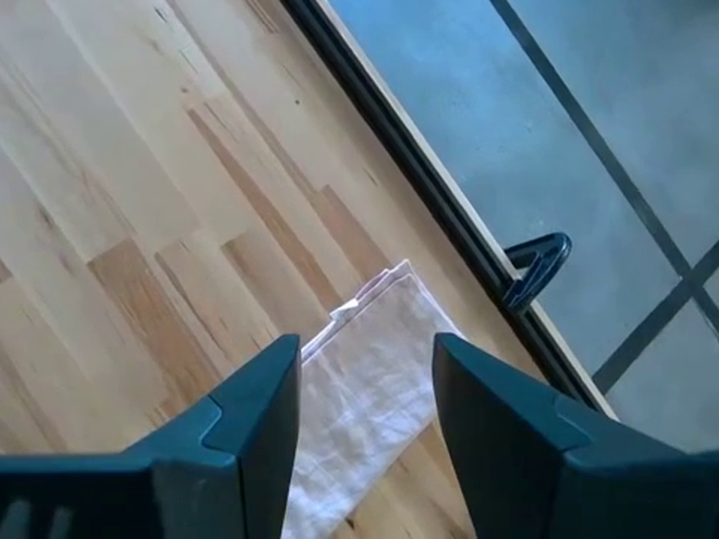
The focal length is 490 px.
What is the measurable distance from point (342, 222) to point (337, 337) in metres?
0.104

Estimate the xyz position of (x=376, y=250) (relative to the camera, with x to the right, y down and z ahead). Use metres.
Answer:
(0.015, -0.017, 0.444)

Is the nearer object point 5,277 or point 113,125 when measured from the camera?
point 5,277

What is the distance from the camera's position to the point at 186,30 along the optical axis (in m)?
0.420

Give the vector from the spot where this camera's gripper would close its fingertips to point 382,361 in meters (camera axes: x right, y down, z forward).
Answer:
(0.016, 0.060, 0.309)

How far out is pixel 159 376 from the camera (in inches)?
14.08

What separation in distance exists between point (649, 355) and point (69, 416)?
1826mm

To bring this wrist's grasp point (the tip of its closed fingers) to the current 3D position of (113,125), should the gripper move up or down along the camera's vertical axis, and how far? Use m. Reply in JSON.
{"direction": "up", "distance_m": 0.136}

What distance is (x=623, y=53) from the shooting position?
199.3 centimetres

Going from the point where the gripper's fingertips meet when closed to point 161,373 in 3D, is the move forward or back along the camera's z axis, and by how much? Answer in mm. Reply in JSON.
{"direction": "forward", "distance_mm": 249}

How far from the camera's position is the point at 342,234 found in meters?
0.435

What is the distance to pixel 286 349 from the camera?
9.4cm

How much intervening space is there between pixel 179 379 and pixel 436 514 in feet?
0.800

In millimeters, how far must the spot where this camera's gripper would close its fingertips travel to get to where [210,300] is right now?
299

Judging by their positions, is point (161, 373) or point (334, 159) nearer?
point (161, 373)

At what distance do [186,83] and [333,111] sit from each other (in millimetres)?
133

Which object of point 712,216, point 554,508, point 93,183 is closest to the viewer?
point 554,508

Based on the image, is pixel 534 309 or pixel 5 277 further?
pixel 534 309

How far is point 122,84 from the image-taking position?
389mm

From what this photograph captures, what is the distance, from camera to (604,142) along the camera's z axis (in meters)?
1.846

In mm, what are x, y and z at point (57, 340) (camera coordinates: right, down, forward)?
(-219, 52, 336)

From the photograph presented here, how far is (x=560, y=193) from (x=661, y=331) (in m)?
0.595

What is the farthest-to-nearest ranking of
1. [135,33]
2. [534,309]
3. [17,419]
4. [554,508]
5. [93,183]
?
[534,309] > [135,33] > [93,183] > [17,419] > [554,508]

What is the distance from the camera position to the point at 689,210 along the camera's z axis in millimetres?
1935

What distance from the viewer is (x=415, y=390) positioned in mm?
424

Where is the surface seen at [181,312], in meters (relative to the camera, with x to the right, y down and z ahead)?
(-0.139, 0.033, 0.372)

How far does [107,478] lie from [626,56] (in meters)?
2.401
